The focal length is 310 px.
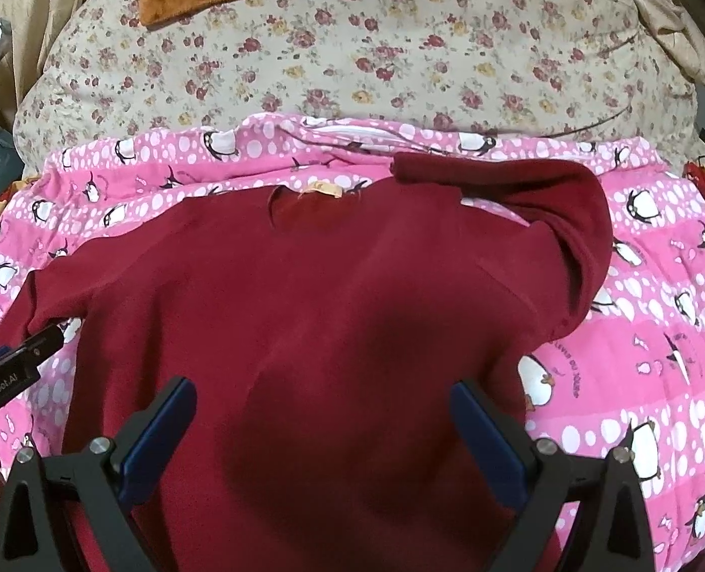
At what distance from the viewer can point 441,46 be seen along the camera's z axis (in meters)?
0.317

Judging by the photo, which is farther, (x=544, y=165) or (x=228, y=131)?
(x=228, y=131)

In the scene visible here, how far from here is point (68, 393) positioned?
0.159 m

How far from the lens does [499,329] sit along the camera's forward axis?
162mm

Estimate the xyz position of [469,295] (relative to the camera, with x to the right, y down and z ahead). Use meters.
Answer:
(0.072, 0.006, 0.180)

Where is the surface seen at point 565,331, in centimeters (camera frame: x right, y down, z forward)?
(14.6, 3.0, 17.1)

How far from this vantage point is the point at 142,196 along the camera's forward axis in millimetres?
380

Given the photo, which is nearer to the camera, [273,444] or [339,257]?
[273,444]

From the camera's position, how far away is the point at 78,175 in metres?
0.365

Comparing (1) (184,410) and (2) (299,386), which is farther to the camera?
(2) (299,386)

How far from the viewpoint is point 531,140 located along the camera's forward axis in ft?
1.036

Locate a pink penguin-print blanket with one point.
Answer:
[662, 350]

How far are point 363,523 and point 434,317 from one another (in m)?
0.117

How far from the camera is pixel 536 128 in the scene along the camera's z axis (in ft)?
1.020

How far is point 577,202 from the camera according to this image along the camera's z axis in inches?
9.49

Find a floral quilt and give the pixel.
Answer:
(384, 59)

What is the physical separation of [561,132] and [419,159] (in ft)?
0.823

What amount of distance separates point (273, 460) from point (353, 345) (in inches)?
3.00

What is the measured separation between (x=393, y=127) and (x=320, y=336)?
265 mm
